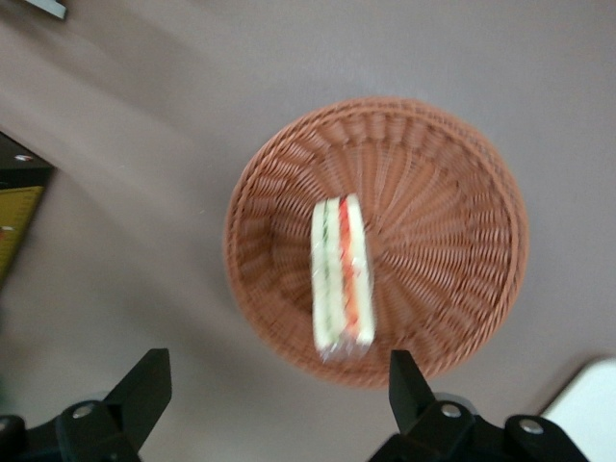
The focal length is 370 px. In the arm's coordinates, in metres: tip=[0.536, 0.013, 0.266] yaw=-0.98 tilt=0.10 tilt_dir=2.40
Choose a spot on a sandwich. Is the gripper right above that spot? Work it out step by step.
Sandwich: at (342, 279)
Going straight down, the gripper lands at: (316, 252)
Error right in the picture ≈ 0.025 m
Error up in the picture ≈ -0.019 m
Picture right, in the arm's axes = (cos(yaw), sin(yaw)) = (cos(-0.98), sin(-0.98)) = (0.557, -0.830)
Picture up, in the arm's axes = (-sin(yaw), cos(yaw)) = (0.830, 0.557)
Move = error right × picture right + error up × picture up = 0.025 × (0.557, -0.830) + (-0.019) × (0.830, 0.557) = (-0.002, -0.031) m
Goal = tip + move = (0.536, 0.013) + (-0.002, -0.031) = (0.534, -0.018) m
Length of the move = √((-0.002)² + (-0.031)²) = 0.031 m
Lined up (within 0.02 m)? 0.031 ≥ 0.02, so no
